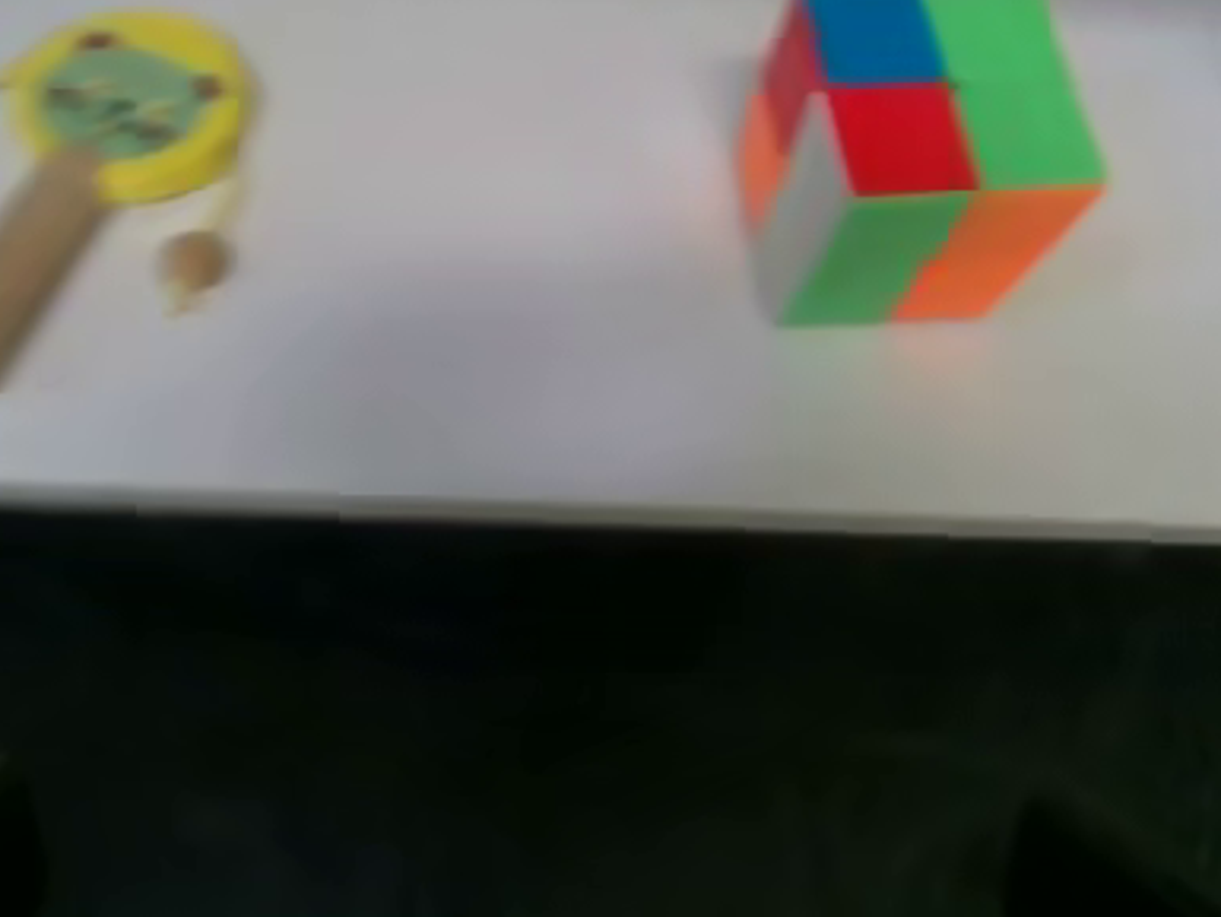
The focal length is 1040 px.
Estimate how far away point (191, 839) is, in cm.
26.9
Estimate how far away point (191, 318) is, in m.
0.227
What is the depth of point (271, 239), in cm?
23.5
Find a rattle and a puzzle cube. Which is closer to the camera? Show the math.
Rattle: pixel (131, 90), depth ≈ 23.7 cm
Puzzle cube: pixel (918, 157), depth ≈ 19.3 cm
Depths: 19.3 < 23.7
Closer: puzzle cube
